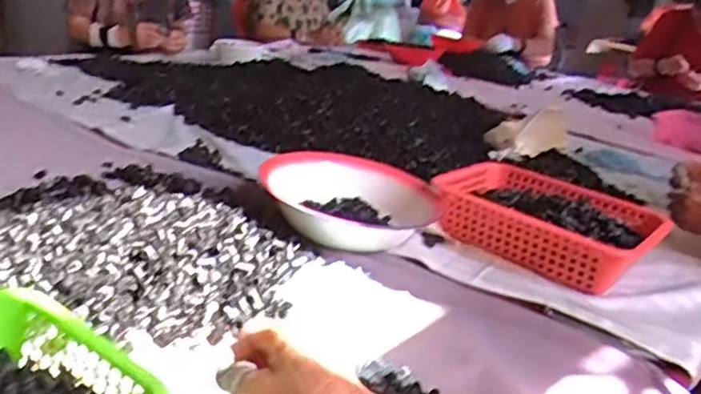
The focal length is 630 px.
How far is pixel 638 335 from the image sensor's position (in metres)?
0.757

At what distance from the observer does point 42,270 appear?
2.160ft

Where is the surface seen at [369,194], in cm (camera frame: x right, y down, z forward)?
(3.0, -0.3, 100.6)

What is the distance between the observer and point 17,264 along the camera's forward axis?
0.664 metres

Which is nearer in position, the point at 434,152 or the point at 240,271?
the point at 240,271

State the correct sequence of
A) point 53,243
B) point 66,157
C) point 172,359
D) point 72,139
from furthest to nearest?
point 72,139, point 66,157, point 53,243, point 172,359

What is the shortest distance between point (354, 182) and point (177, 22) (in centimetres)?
190.9

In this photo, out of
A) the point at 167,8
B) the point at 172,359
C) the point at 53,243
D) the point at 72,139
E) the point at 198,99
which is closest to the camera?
the point at 172,359

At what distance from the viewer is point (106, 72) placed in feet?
6.160

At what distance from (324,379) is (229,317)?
0.281 metres

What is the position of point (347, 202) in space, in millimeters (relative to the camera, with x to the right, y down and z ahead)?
(-5, 8, 1010)

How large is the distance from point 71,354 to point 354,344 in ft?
0.899

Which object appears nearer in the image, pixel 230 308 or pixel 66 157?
pixel 230 308

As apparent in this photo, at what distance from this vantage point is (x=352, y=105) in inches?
55.69

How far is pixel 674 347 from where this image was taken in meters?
0.743

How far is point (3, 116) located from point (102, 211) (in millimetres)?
752

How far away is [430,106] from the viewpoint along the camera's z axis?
5.043ft

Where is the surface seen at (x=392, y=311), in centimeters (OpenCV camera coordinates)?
(4.9, 13.3, 72.8)

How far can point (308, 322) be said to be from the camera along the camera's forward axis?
2.162 ft

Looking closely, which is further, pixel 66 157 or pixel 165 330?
pixel 66 157

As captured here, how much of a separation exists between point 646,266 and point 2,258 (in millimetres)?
878

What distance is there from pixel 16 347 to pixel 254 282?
0.803 ft

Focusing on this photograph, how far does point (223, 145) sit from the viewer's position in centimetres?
127.1
